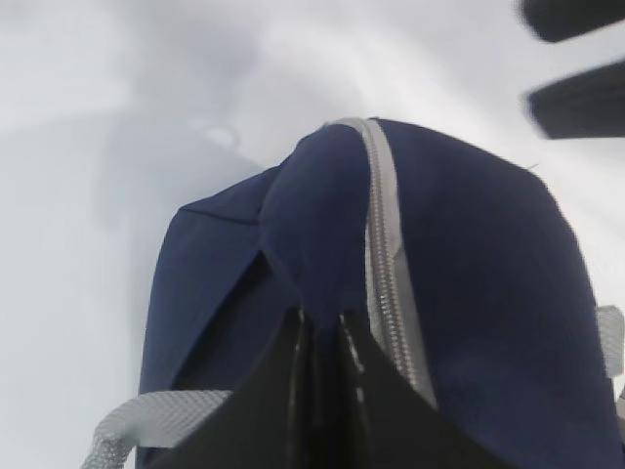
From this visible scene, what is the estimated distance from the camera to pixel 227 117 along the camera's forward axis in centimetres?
33.6

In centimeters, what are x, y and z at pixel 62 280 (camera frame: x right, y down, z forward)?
(-16.0, 4.0, 31.1)

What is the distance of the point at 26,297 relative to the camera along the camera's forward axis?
0.306 metres

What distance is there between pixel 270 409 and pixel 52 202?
294 mm

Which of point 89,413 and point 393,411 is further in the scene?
point 89,413

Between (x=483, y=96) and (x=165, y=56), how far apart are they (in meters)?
0.238

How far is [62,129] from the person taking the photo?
32.1cm

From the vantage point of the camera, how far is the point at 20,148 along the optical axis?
1.040 feet

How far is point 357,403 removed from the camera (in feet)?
0.264

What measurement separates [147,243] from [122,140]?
72mm

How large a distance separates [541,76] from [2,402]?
17.42 inches

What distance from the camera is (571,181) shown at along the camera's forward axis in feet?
1.225

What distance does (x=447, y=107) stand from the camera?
368mm

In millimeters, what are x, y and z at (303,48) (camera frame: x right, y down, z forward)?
(-7, -124, 352)

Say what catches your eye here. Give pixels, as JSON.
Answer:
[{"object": "zipper", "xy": [383, 243]}]

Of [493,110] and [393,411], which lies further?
[493,110]

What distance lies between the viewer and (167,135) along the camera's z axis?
12.93 inches

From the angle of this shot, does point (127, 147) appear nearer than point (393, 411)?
No
